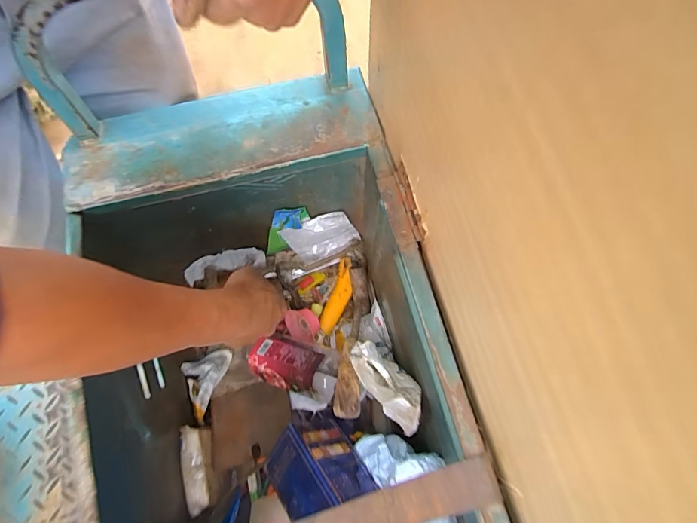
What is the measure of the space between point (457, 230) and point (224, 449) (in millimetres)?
464

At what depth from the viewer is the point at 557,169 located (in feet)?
0.496

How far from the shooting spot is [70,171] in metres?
0.401

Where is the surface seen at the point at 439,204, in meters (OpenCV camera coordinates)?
(0.064, -0.040, 0.300)

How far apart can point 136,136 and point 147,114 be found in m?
0.032

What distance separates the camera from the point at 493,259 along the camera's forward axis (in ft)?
0.752

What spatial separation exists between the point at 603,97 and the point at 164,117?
419 millimetres

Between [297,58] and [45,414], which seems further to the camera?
[297,58]

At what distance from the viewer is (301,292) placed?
704 millimetres

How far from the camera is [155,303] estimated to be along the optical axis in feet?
1.038

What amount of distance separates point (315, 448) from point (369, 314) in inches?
9.36

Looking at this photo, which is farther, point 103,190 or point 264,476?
point 264,476

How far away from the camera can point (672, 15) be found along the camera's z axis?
0.313 ft

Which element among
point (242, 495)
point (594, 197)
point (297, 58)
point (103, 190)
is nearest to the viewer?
point (594, 197)

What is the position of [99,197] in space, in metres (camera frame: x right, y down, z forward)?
(-0.232, -0.060, 0.391)

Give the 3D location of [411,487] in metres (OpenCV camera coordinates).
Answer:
(0.046, 0.167, 0.308)

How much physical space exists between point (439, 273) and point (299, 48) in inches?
55.45

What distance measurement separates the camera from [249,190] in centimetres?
53.1

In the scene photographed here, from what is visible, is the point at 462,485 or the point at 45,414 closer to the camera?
the point at 462,485

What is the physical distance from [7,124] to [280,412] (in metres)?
0.474

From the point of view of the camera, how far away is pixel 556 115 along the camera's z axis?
14.4cm

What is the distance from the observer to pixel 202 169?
398 millimetres

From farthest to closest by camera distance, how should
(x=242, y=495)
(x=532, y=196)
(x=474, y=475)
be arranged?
(x=242, y=495) > (x=474, y=475) > (x=532, y=196)
